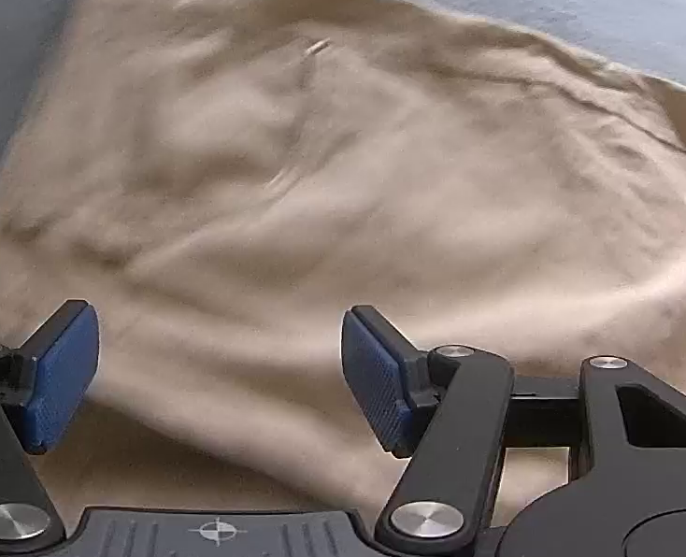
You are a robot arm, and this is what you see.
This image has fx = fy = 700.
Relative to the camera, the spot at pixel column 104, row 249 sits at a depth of 207 mm.
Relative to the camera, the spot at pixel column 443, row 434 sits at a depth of 86 mm.
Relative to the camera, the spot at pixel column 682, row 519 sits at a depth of 66 mm.
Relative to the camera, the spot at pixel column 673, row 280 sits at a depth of 278 mm.
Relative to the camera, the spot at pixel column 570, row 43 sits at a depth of 356 mm.
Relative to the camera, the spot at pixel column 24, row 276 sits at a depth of 198 mm.
